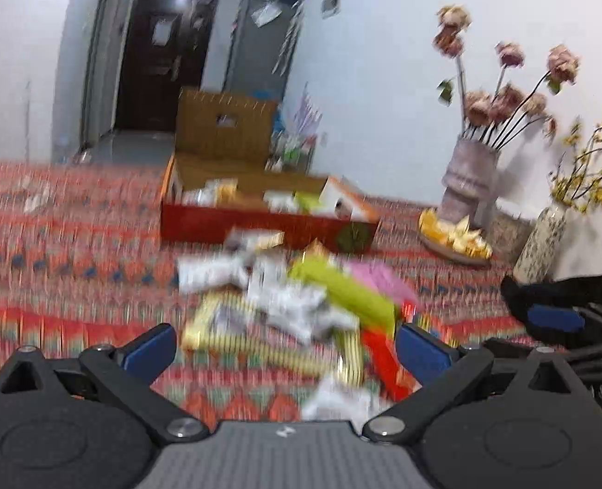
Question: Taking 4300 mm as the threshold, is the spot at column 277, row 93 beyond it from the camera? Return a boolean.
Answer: False

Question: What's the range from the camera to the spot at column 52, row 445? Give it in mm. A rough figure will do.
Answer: 42 mm

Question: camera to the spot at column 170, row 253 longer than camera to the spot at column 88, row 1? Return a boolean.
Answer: False

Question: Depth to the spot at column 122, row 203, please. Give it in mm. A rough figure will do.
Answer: 536 mm

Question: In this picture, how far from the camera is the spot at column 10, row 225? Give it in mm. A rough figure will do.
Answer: 379 mm

